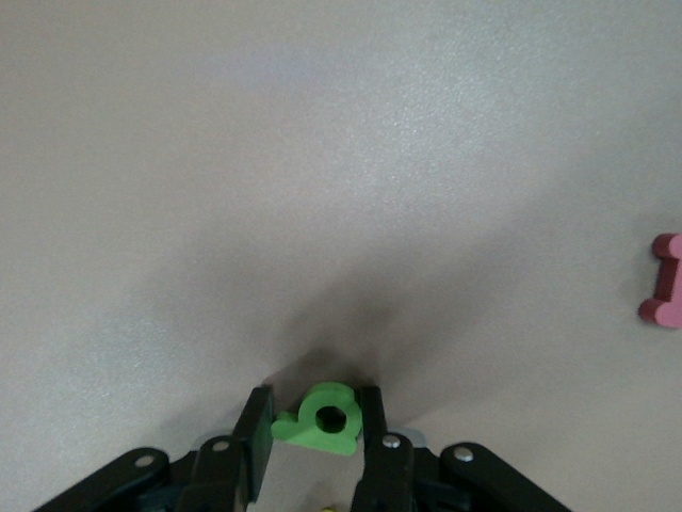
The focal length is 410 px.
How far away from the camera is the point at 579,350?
0.488ft

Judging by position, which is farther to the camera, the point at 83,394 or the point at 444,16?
the point at 83,394

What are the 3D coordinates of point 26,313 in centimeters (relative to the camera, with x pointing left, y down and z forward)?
(12.4, 2.2, 15.9)

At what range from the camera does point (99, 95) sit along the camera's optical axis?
0.487 ft

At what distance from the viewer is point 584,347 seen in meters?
0.149

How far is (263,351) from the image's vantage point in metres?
0.156

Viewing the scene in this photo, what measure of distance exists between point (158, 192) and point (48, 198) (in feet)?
0.141

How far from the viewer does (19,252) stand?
6.17 inches

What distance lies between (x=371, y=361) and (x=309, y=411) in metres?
0.029

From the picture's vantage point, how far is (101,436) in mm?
163

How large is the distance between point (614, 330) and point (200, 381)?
0.507 feet

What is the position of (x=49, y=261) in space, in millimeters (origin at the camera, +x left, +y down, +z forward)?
(113, 2, 157)

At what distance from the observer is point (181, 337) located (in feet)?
0.515

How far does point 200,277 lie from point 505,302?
0.112 m

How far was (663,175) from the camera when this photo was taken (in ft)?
0.461

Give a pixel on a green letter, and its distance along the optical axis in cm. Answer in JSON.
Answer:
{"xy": [320, 419], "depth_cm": 15.6}
